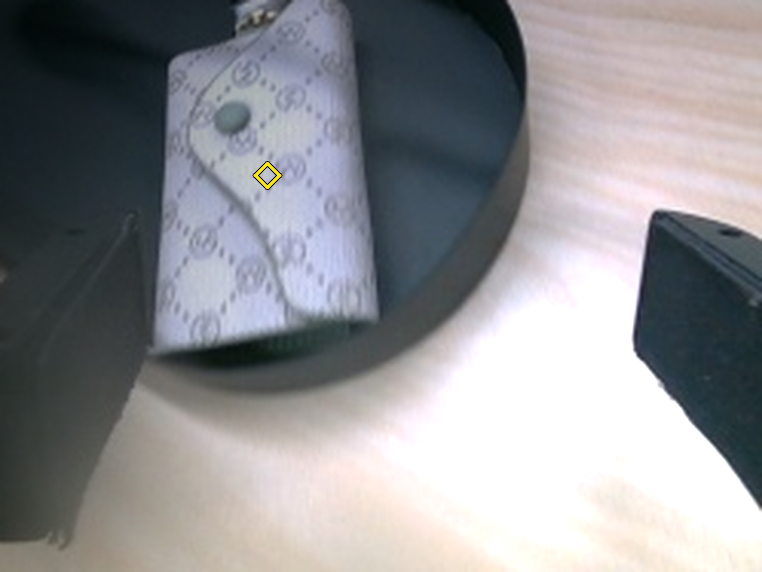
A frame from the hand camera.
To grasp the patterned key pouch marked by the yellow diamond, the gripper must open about 5.9 cm.
